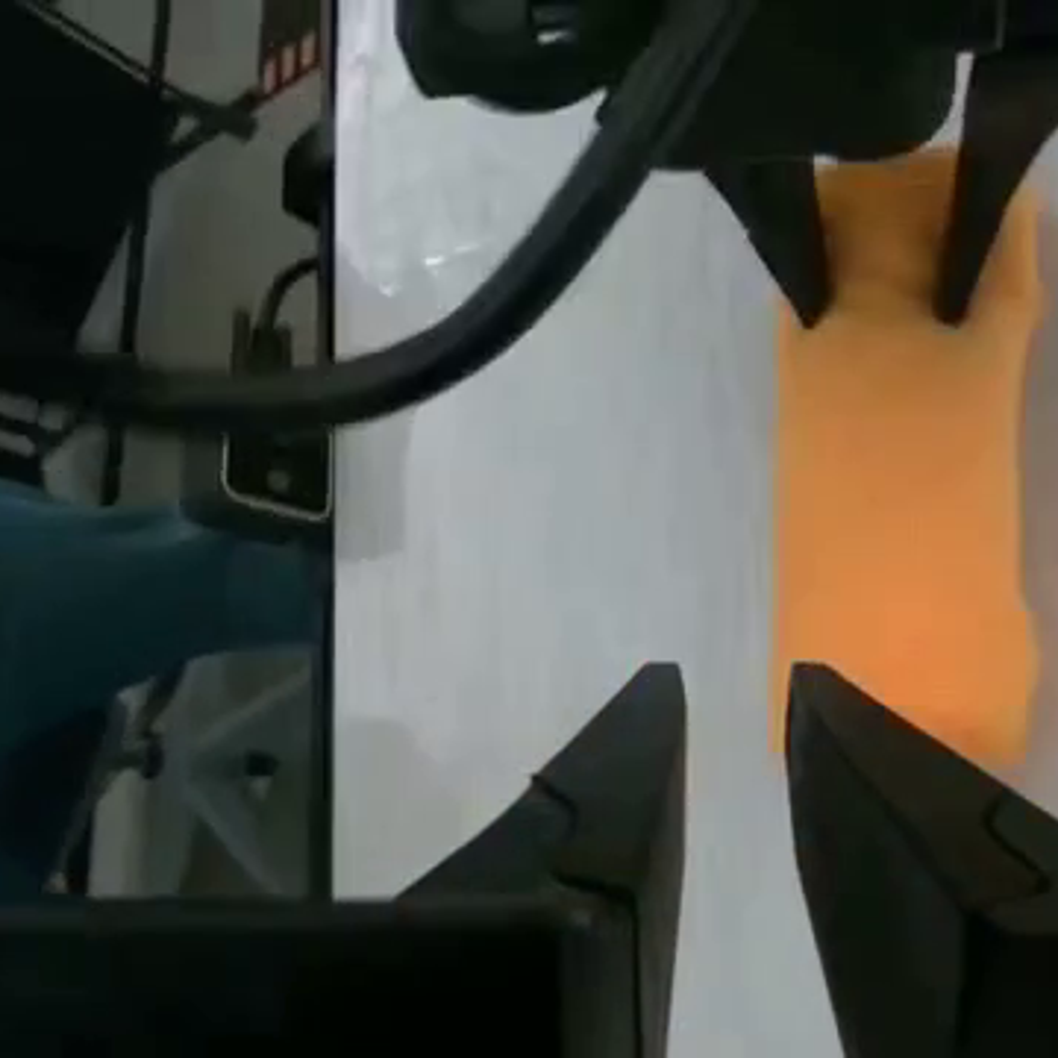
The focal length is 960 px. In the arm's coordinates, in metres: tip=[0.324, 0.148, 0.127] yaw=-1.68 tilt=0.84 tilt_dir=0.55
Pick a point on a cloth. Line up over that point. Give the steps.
Cloth: pixel (900, 606)
Where the gripper would land: (1030, 744)
Error right in the image ≈ -0.025 m
Error up in the image ≈ 0.033 m
Image right, in the arm's axes = (cos(yaw), sin(yaw)) = (cos(-1.68), sin(-1.68)) = (-0.109, -0.994)
Image up, in the arm's axes = (-sin(yaw), cos(yaw)) = (0.994, -0.109)
Move = error right · image right + error up · image up = -0.025 · (-0.109, -0.994) + 0.033 · (0.994, -0.109) = (0.036, 0.021) m
Goal = tip + move = (0.324, 0.148) + (0.036, 0.021) = (0.360, 0.169) m
Distance to move = √(0.036² + 0.021²) = 0.042 m
Lined up to begin with (within 0.02 m)? 0.042 ≥ 0.02, so no
